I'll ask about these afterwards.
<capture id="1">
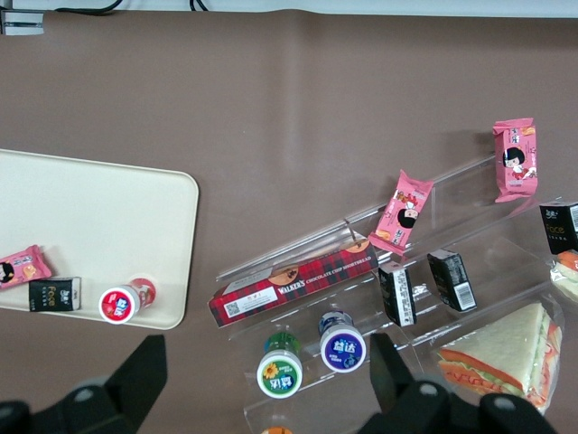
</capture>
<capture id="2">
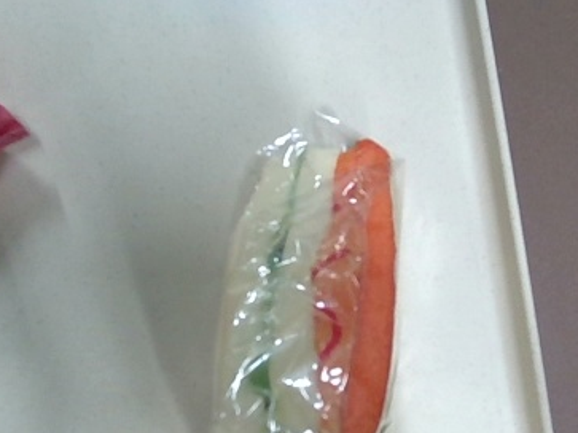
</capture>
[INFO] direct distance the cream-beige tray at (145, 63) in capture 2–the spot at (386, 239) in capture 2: 11.1cm
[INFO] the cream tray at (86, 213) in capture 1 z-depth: 58.7cm
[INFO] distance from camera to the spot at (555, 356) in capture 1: 38.8cm
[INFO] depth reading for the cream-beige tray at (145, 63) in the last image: 21.3cm
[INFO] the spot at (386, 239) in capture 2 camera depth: 14.7cm
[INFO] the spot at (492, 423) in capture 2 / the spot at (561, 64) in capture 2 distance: 13.2cm
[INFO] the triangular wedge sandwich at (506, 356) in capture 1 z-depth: 36.2cm
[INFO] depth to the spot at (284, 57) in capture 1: 58.1cm
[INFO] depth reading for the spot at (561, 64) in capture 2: 21.7cm
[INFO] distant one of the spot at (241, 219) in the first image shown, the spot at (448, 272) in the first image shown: the spot at (241, 219) in the first image shown
